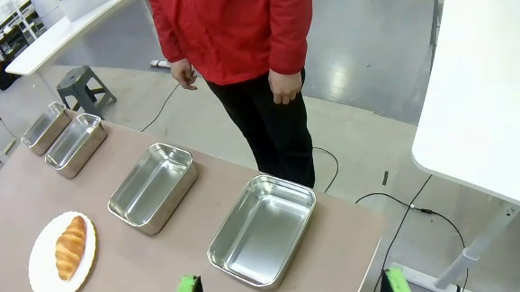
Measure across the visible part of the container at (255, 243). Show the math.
Real size ~ 18.3 cm
Edges: (238, 278), (286, 181)
Size in pixels = sqrt((286 - 238)**2 + (278 - 181)**2) = 108 px
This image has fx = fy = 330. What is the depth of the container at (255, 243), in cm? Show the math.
Depth = focal length * real size / size in pixels = 330 * 18.3 / 108 = 55.9 cm
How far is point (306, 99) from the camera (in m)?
2.04
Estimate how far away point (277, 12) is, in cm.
62.9
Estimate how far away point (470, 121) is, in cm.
63.8
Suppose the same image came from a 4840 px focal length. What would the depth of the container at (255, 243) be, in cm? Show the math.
Depth = focal length * real size / size in pixels = 4840 * 18.3 / 108 = 820.1 cm
